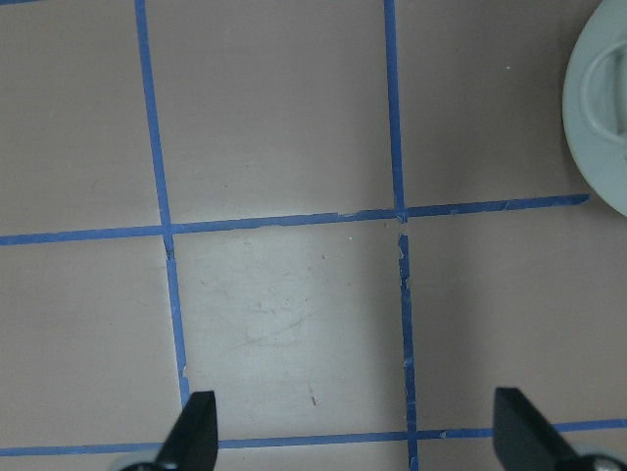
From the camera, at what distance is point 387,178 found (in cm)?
45.2

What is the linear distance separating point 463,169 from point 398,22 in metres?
0.155

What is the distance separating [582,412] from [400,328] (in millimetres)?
212

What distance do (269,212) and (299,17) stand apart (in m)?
0.191

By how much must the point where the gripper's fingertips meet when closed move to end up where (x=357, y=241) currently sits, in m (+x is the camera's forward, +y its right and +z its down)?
(0.301, 0.028, -0.051)

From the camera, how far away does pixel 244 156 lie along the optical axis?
1.493 feet

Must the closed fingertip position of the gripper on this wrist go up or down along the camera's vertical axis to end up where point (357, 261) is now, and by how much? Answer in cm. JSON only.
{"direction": "up", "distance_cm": 3.1}

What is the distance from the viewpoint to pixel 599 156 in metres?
0.422

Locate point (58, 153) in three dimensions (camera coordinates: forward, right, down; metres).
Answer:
(0.462, -0.265, -0.083)

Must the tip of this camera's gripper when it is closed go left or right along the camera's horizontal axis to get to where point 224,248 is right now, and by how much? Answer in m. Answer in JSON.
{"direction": "left", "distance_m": 0.108}

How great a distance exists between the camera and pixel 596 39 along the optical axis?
40.4 centimetres

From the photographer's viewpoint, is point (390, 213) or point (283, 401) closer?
point (390, 213)

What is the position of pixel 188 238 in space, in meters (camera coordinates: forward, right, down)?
(0.468, -0.134, 0.004)

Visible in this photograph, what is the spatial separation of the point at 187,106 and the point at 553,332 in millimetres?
435

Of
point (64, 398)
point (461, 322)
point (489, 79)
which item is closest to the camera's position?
point (489, 79)

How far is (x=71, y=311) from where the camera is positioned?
48.4 cm

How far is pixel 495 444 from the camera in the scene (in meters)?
0.145

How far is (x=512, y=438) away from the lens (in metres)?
0.131

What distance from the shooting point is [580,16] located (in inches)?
16.71

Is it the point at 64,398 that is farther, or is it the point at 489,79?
the point at 64,398

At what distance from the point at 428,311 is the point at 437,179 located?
13.6 centimetres

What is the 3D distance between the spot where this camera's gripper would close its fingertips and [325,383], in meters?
0.337

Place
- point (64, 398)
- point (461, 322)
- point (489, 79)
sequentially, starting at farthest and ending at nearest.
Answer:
point (64, 398)
point (461, 322)
point (489, 79)

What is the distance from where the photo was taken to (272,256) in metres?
0.467

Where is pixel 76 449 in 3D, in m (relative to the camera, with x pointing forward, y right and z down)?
(0.505, -0.270, 0.241)

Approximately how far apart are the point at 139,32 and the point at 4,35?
0.453ft
